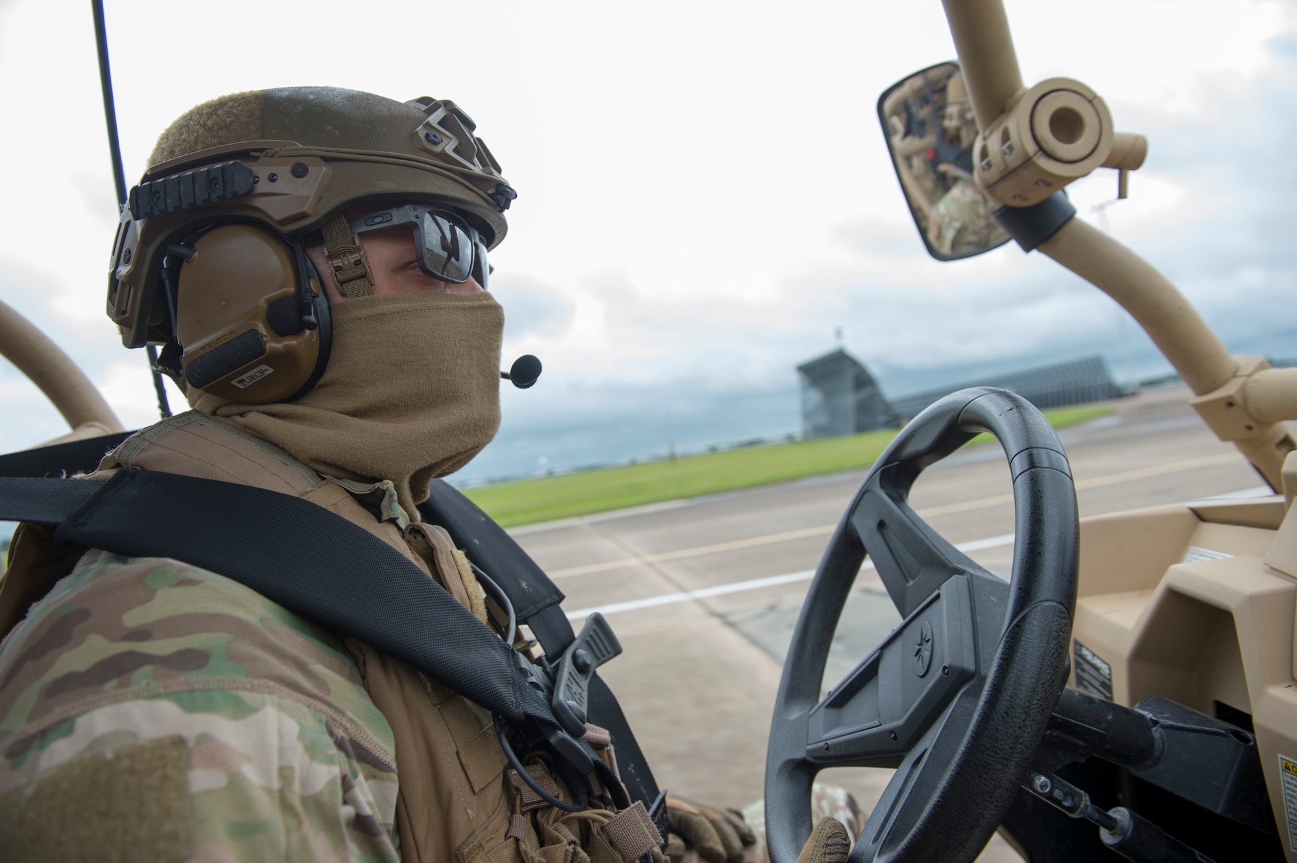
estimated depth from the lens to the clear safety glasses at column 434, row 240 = 62.7 cm
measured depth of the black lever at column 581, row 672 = 68.4 cm
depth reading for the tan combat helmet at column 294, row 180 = 59.8 cm
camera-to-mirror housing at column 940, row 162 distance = 89.4 cm
